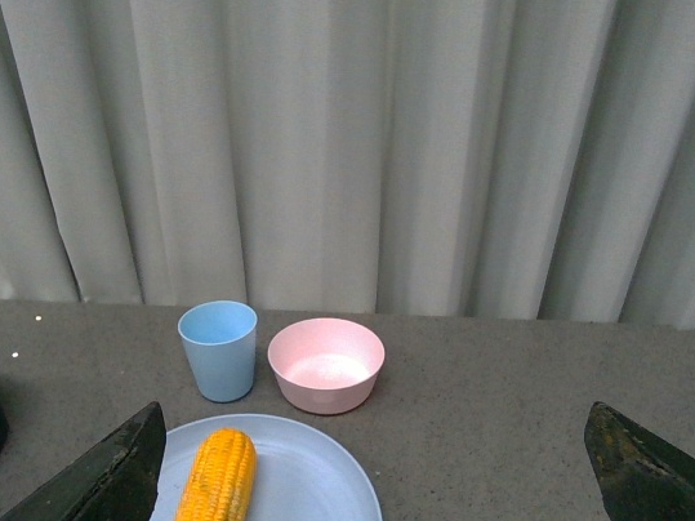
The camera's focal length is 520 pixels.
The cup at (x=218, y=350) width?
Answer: Probably around 6.7 cm.
